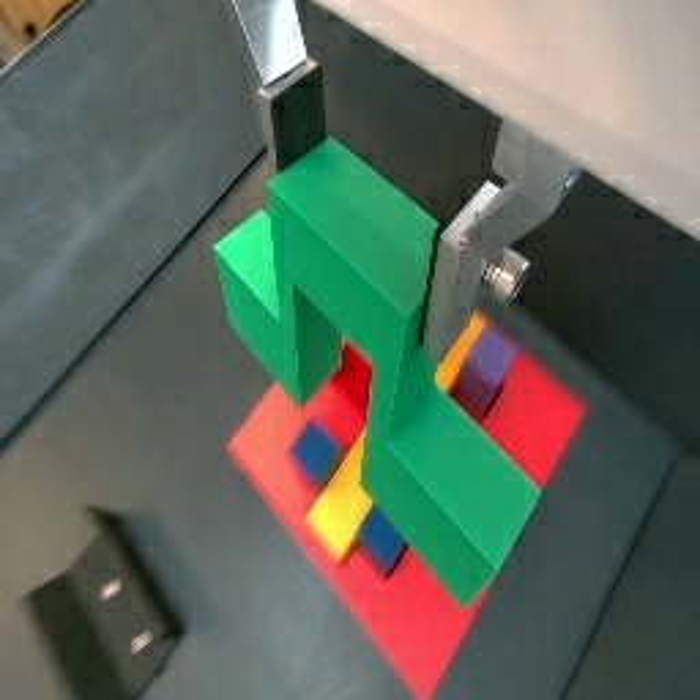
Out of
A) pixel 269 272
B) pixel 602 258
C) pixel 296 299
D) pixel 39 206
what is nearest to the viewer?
pixel 296 299

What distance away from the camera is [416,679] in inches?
12.75

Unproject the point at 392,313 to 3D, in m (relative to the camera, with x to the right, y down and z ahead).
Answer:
(0.015, -0.008, 0.129)

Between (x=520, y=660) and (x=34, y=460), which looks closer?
(x=520, y=660)

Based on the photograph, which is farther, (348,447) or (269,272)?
(348,447)

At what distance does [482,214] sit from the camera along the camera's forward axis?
0.108 meters

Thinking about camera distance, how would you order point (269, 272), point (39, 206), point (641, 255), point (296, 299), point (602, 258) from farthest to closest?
point (39, 206) > point (602, 258) > point (641, 255) > point (269, 272) > point (296, 299)

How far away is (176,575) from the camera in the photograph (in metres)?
0.416

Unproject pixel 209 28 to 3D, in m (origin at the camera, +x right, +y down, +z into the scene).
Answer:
(-0.166, -0.300, 0.527)

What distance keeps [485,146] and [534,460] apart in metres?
0.225

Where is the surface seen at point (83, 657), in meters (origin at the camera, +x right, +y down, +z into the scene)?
(-0.233, 0.208, 0.380)

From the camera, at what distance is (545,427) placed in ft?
1.229

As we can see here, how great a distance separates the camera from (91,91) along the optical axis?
1.567 ft

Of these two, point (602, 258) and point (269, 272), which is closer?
point (269, 272)

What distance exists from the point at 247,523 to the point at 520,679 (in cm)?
26.9

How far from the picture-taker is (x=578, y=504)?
0.404 meters

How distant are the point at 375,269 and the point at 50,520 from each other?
470mm

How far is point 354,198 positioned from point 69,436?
460 mm

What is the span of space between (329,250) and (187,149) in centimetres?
46.1

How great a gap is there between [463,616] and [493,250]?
29.3cm

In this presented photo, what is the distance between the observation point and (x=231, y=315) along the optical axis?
0.779 ft

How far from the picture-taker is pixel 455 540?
0.528 ft

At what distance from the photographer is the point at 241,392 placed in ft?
1.541
